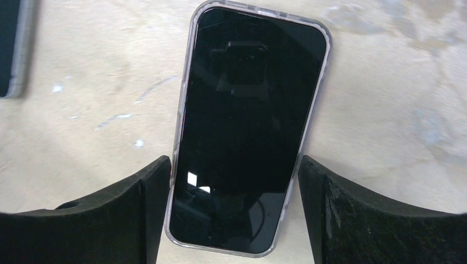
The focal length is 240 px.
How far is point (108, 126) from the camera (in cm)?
17.0
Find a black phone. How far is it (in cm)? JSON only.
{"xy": [258, 48], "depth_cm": 13.1}
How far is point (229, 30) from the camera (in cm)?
13.0
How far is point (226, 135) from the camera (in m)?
0.145
